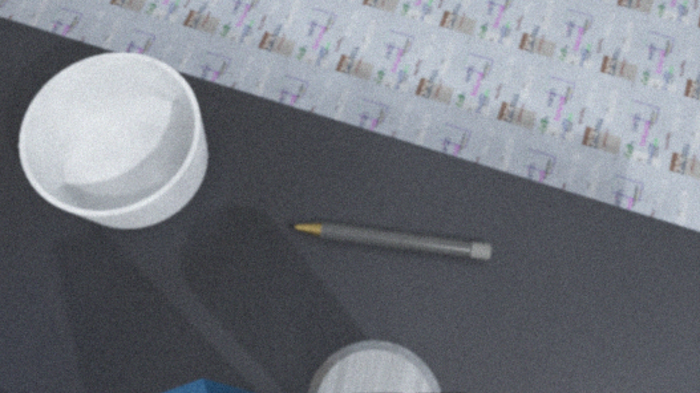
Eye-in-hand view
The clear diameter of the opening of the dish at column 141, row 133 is 101 millimetres.
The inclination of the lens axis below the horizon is 70 degrees.
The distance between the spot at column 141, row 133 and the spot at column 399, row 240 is 185 millimetres.
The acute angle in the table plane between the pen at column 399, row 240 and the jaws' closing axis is 8 degrees.
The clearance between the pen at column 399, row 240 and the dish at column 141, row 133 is 64 millimetres.
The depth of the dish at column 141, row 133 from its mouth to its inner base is 40 millimetres.
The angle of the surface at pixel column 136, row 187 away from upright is 90 degrees.
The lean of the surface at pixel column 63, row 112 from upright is 8 degrees.
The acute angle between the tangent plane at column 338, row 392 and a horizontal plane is 0 degrees.
